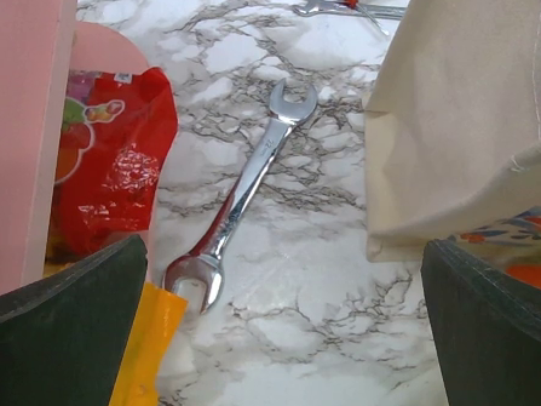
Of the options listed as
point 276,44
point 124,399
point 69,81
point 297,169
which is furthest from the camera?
point 276,44

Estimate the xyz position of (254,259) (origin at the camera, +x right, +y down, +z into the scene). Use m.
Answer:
(-0.012, 0.047, 0.393)

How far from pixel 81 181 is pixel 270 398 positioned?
0.207 m

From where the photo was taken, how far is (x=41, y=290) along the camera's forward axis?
106 millimetres

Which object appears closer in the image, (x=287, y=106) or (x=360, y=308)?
(x=360, y=308)

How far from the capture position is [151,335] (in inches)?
12.82

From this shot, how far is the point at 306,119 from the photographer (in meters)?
0.423

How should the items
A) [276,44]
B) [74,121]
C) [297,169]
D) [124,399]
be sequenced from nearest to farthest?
[124,399] → [74,121] → [297,169] → [276,44]

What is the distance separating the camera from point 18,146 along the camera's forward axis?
0.716 feet

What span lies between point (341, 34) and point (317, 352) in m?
0.292

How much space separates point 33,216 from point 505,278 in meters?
0.188

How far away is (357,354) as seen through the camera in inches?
14.36

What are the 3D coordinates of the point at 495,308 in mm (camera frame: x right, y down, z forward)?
(46, 22, 95)

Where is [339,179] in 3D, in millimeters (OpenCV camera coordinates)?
(60, -20, 407)

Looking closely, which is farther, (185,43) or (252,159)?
(185,43)

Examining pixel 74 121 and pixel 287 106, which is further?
pixel 287 106

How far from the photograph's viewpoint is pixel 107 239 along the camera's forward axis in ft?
1.080

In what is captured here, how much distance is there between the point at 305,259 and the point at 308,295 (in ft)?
0.093

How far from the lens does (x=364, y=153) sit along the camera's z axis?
16.18 inches

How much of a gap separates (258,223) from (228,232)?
2.6 cm

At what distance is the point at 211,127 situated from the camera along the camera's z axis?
0.431 metres

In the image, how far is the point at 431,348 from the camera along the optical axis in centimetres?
36.2

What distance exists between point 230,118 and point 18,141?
23.2 cm
